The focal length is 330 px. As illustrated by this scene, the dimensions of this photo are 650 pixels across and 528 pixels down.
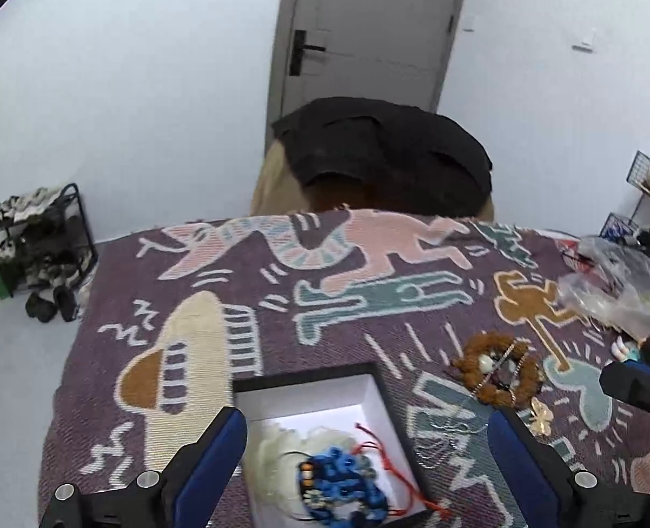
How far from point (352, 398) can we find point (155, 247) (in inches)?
12.77

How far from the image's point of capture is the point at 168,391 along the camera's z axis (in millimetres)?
250

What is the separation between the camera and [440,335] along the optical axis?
0.330 m

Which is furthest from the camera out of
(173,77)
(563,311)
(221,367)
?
(173,77)

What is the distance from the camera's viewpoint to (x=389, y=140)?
64.2cm

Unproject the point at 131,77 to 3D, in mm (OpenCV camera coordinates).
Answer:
(-899, -890, 1163)

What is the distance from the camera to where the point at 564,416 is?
24.5cm

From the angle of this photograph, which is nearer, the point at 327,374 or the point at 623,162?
the point at 327,374

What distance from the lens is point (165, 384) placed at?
256 mm

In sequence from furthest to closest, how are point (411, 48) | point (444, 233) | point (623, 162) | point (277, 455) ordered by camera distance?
point (411, 48), point (623, 162), point (444, 233), point (277, 455)

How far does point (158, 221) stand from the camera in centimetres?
163.5

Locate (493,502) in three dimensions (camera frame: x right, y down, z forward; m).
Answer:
(0.126, 0.179, 0.181)

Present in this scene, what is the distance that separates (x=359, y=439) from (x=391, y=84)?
168.4cm

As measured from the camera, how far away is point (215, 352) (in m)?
0.291

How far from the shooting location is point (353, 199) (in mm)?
652

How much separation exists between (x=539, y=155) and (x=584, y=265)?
2.414 ft

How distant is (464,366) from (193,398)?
24.6 centimetres

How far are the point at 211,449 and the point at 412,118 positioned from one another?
0.733 meters

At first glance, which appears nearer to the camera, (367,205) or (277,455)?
(277,455)

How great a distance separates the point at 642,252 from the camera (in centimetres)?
37.4

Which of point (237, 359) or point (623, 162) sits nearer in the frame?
point (237, 359)

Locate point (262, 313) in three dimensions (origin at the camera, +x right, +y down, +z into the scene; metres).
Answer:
(-0.065, 0.050, 0.339)

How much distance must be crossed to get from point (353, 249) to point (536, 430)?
31.5cm
